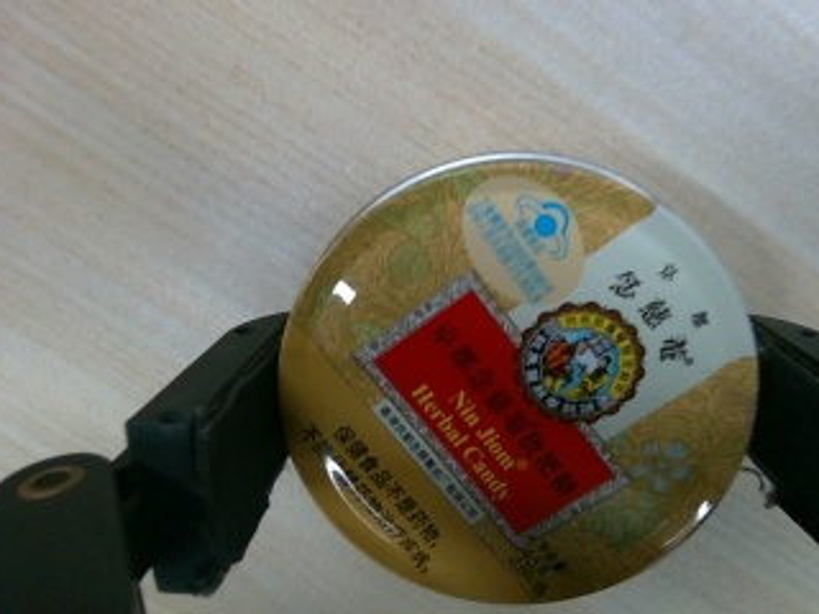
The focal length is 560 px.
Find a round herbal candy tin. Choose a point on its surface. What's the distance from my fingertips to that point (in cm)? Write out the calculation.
Where the fingertips would meet: at (508, 348), depth ≈ 11.2 cm
Round herbal candy tin: at (520, 351), depth ≈ 6.8 cm
Forward = object depth - fingertip depth = 6.8 - 11.2 = -4.4 cm
Right of the fingertips ≈ -0.2 cm
Down from the fingertips ≈ -0.3 cm
Total distance = √(forward² + right² + down²) = √((-4.4)² + (-0.2)² + (-0.3)²) = 4.4 cm
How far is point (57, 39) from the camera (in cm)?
9.2
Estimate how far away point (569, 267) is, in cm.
6.5
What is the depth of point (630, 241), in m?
0.065
